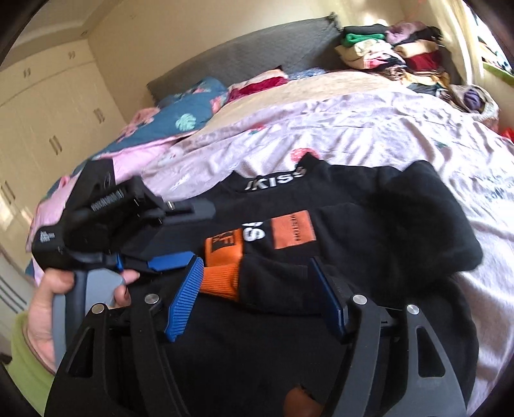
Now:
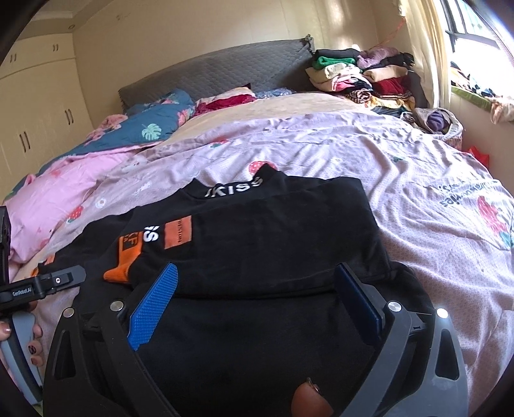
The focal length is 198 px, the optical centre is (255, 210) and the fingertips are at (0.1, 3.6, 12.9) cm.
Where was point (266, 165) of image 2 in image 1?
[308, 153]
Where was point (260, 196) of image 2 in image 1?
[303, 189]
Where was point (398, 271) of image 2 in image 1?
[441, 278]
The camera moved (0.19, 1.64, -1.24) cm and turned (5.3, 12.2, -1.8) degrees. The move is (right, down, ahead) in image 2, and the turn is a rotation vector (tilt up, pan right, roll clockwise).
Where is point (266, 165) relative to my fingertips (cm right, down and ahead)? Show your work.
Same point in image 1: (308, 153)
Lens distortion: too large to triangulate
Depth: about 31.9 cm
Right of the camera: about 1.9 cm
Down from the camera: about -7.4 cm
From the fingertips = (right, down, depth) - fingertips = (1.9, -7.4, 31.9) - (0.1, 3.6, 12.9) = (1.8, -11.0, 19.0) cm
Would closing now pinch that exact spot? no
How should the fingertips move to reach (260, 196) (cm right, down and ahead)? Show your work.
Same point in image 1: (303, 189)
Lens distortion: too large to triangulate
Depth: about 27.9 cm
Right of the camera = (x - centre x) * depth / focal length = (260 - 255) * 27.9 / 198 = 0.7 cm
Down from the camera = (y - centre y) * depth / focal length = (196 - 210) * 27.9 / 198 = -2.0 cm
From the fingertips = (right, down, depth) - fingertips = (0.7, -2.0, 27.9) - (0.1, 3.6, 12.9) = (0.6, -5.6, 15.0) cm
Would closing now pinch that exact spot? no
